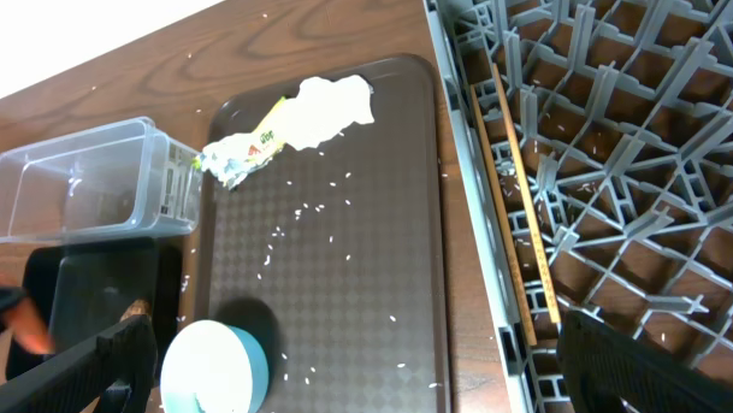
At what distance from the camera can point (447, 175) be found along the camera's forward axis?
0.392 metres

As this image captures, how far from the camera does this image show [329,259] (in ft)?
1.374

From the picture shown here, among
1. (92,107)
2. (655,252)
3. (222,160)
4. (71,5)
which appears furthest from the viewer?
(92,107)

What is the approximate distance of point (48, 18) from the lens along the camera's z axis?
0.595 metres

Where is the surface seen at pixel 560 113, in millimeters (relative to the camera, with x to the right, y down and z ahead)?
(177, -85, 358)

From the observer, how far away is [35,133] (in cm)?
70.7

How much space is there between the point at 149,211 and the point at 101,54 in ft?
1.433

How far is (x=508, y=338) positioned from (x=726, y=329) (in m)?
0.156

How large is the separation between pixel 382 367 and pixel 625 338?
32.8cm

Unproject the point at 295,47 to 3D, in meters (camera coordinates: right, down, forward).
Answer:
(-0.093, -0.209, 0.508)

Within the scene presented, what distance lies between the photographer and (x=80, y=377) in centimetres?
6.5

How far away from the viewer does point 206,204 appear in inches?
19.64

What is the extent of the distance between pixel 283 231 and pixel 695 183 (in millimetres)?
381

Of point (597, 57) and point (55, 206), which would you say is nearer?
point (597, 57)

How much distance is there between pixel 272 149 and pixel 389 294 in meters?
0.225

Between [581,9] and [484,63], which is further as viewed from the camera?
[484,63]

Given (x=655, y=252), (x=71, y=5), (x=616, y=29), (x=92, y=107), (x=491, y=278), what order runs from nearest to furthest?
(x=491, y=278) < (x=655, y=252) < (x=616, y=29) < (x=71, y=5) < (x=92, y=107)

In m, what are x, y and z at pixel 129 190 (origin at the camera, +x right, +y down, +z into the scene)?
(-0.349, -0.023, 0.565)

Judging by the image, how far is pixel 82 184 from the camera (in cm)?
61.3

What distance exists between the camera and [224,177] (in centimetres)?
49.0

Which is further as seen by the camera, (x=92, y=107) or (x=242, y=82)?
(x=92, y=107)

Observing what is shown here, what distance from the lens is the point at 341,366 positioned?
39.0cm

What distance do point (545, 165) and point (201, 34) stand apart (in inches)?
21.28
